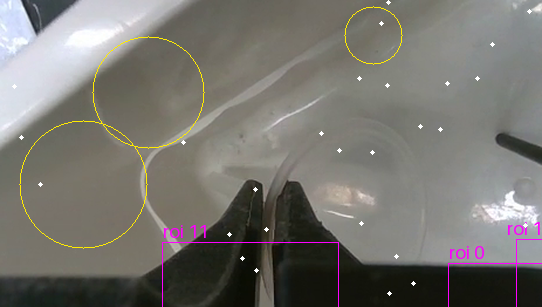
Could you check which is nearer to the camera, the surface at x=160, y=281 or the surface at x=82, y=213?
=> the surface at x=160, y=281
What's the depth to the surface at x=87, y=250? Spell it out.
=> eighteen centimetres
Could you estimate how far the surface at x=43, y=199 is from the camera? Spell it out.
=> fifteen centimetres
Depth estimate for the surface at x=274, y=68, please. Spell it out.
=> twenty-one centimetres
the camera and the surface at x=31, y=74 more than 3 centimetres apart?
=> yes
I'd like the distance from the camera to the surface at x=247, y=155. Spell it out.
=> twenty-three centimetres
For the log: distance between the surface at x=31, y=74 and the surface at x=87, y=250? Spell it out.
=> eleven centimetres
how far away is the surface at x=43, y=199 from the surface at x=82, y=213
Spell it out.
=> three centimetres
